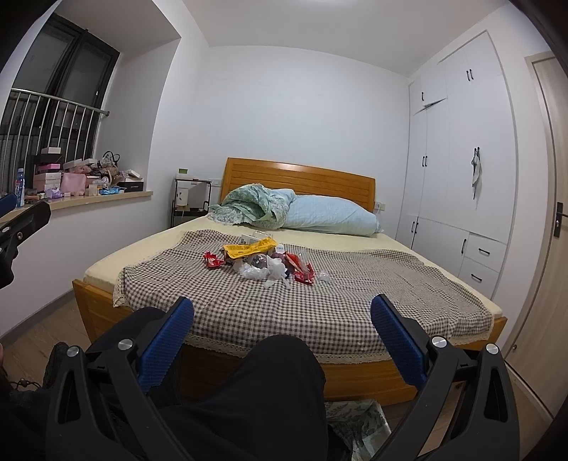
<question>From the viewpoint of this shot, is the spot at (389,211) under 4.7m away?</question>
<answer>yes</answer>
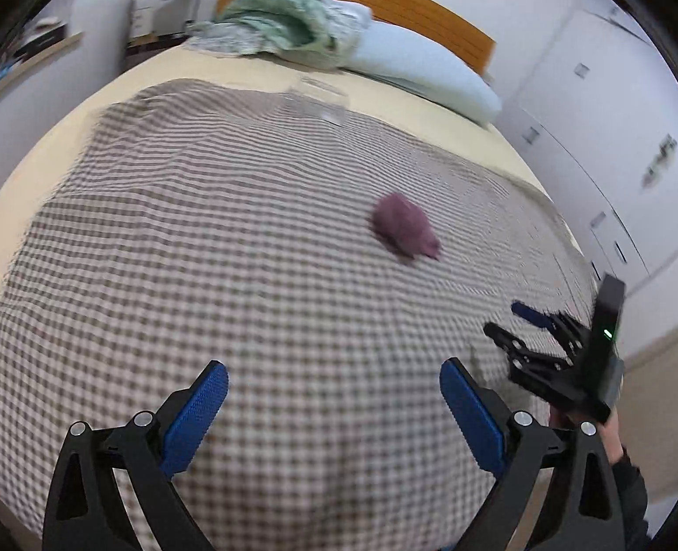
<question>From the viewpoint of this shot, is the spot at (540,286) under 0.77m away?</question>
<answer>yes</answer>
